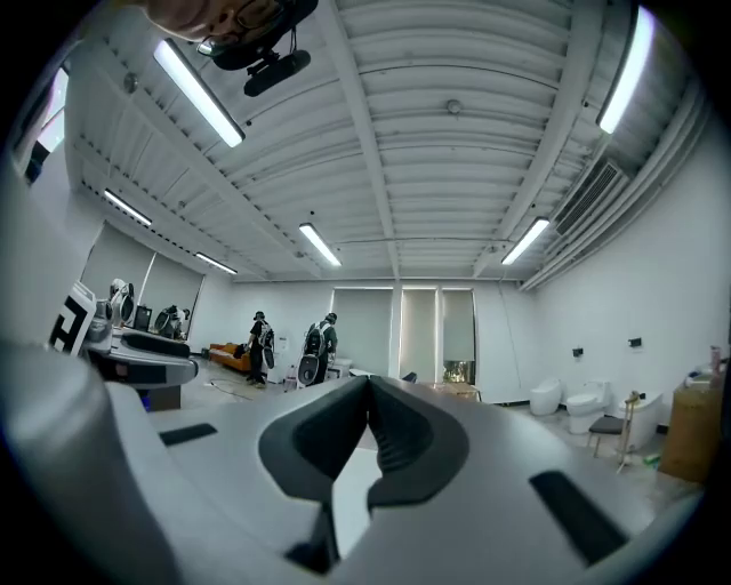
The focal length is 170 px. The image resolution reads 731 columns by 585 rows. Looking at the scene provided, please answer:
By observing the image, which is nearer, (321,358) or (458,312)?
(321,358)

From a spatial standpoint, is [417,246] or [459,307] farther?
[459,307]

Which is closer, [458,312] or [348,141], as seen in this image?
[348,141]

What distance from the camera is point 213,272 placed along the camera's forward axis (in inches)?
182.21

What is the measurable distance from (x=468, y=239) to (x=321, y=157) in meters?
2.34

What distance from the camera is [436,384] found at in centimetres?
284.6

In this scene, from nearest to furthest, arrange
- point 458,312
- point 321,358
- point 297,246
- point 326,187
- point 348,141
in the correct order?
point 348,141 → point 326,187 → point 321,358 → point 297,246 → point 458,312

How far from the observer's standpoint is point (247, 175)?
1.70m

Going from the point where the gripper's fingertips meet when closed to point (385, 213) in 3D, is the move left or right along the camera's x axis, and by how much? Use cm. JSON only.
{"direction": "right", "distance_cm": 19.3}

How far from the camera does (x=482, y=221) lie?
225.3 cm

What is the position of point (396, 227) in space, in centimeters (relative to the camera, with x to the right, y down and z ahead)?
(41.6, -104.2, 268.1)

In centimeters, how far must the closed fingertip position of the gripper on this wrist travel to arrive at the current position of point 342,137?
204.1

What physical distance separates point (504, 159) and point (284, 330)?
5.54m

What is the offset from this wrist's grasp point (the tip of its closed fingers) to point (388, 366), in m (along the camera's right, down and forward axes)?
(0.409, 1.620, 3.634)

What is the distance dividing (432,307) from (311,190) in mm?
3454

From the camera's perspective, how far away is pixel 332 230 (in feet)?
9.33

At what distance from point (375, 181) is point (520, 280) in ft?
13.70

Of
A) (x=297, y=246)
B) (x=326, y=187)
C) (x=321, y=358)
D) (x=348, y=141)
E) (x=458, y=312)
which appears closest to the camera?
(x=348, y=141)

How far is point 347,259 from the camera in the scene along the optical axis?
387.7cm

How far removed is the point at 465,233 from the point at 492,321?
7.386ft

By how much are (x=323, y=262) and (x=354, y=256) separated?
853 millimetres

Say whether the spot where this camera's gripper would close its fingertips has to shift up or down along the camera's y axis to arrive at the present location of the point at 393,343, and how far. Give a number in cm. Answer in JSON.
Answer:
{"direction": "down", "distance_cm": 111.7}

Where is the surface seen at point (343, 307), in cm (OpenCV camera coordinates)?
(-73.2, 40.6, 449.0)

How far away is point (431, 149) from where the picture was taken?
1.39m

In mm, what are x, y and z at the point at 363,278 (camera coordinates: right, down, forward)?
(-182, -354, 4274)

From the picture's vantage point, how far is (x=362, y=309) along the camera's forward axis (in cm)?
435.6

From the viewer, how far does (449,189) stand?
183.6 centimetres
